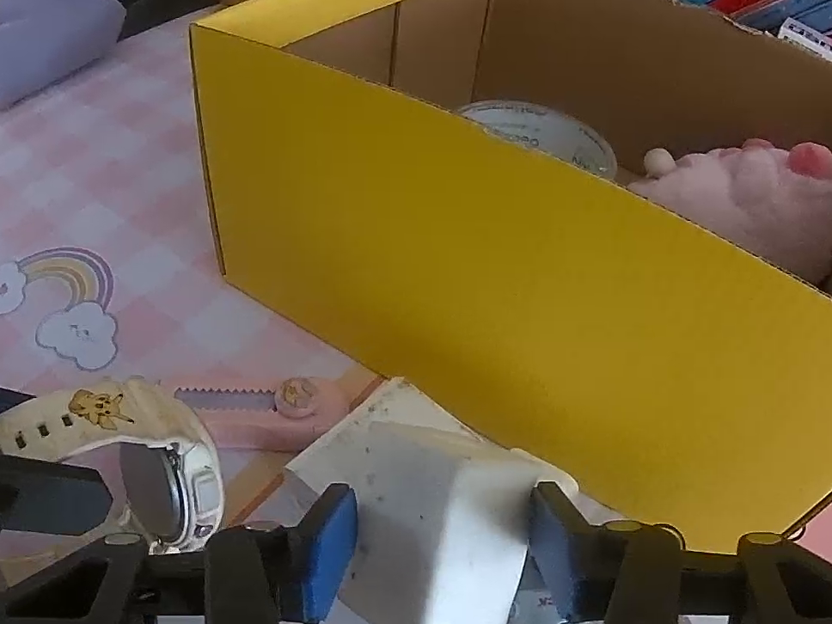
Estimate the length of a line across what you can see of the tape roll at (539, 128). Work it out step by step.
Physical span ≈ 7.5 cm
Edges: (473, 102), (616, 158)
Span in the image = √((616 − 473)² + (158 − 102)²) = 154 px
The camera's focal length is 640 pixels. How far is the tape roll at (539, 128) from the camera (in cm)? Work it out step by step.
Depth = focal length × physical span / span in the image = 640 × 7.5 / 154 = 31.2 cm
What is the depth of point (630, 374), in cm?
17.1
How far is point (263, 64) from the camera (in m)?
0.173
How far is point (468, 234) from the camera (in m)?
0.172
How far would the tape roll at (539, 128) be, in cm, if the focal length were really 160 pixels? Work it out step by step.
Depth = focal length × physical span / span in the image = 160 × 7.5 / 154 = 7.8 cm
